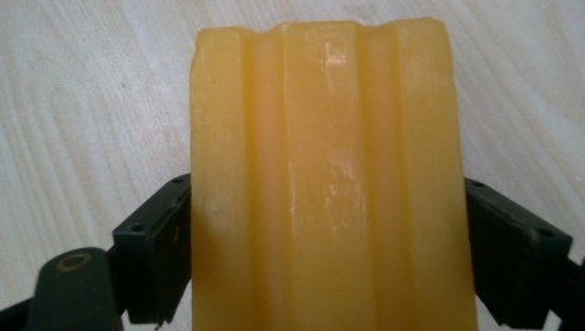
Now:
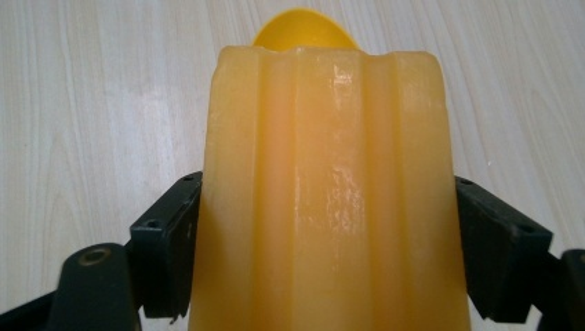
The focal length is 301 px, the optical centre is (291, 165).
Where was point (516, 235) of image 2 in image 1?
on the gripper
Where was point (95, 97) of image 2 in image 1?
out of view
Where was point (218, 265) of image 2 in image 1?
moved
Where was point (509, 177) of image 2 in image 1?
out of view
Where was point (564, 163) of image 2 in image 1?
out of view
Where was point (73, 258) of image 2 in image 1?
on the gripper
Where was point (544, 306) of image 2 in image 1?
on the gripper
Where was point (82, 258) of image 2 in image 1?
on the gripper
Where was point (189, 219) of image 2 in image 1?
on the gripper
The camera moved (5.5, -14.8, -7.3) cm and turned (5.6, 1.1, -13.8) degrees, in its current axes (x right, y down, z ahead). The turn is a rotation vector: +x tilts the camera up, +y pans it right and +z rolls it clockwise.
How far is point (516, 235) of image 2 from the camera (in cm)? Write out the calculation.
Same point in image 1: it moves with the camera, so can't triangulate
Depth by eye ≈ 6.2 cm
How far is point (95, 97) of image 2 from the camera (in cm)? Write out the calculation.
Same point in image 1: out of view, so can't triangulate
Depth by eye ≈ 21.7 cm
